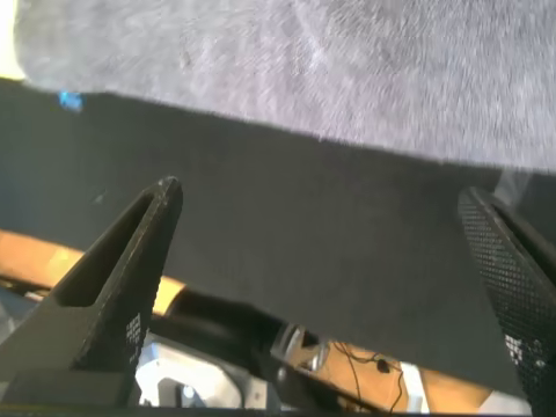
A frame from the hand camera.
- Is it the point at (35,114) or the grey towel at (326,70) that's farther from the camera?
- the point at (35,114)
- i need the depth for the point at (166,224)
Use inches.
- 4.5 inches
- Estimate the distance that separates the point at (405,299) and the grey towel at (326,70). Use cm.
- 17.0 centimeters
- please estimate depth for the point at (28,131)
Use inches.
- 13.6 inches
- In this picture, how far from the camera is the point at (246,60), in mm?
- 205 millimeters
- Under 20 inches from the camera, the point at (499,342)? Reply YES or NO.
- YES
